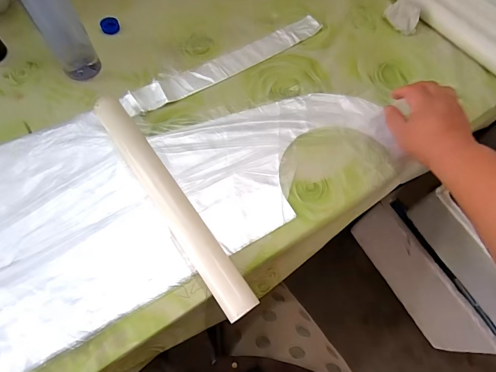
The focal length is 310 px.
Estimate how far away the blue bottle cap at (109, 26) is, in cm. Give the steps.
Endpoints: (99, 26), (120, 26)
True size ~ 3.7 cm
Size in pixels = 120 - 99 = 21 px
Depth = focal length * true size / size in pixels = 310 * 3.7 / 21 = 54.6 cm
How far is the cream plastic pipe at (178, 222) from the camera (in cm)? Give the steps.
Endpoints: (102, 98), (246, 313)
True size ~ 34.6 cm
Size in pixels = sqrt((246 - 102)**2 + (313 - 98)**2) = 259 px
Depth = focal length * true size / size in pixels = 310 * 34.6 / 259 = 41.4 cm
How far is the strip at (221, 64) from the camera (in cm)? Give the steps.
Endpoints: (125, 107), (320, 25)
True size ~ 37.1 cm
Size in pixels = sqrt((320 - 125)**2 + (107 - 25)**2) = 212 px
Depth = focal length * true size / size in pixels = 310 * 37.1 / 212 = 54.2 cm
